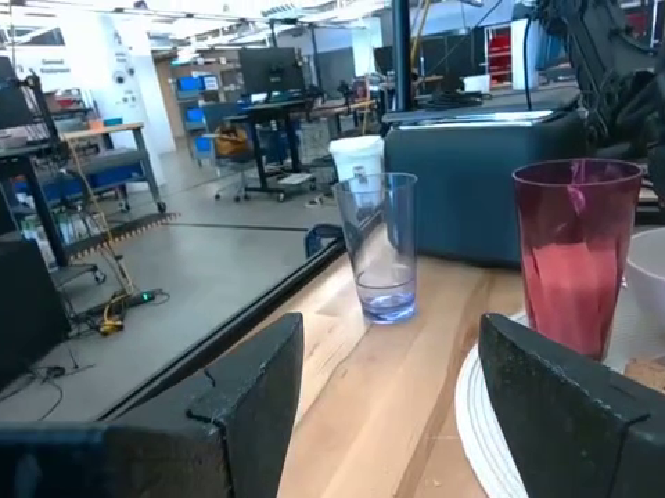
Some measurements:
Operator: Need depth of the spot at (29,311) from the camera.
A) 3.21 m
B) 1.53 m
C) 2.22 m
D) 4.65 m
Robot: C
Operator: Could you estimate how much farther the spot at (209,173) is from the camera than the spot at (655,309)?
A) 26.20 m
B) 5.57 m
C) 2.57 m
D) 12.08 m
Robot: B
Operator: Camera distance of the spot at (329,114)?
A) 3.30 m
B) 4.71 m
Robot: B
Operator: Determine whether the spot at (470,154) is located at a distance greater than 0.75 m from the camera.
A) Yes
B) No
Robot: B
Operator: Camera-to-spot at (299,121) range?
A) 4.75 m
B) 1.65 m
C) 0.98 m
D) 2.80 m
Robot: A
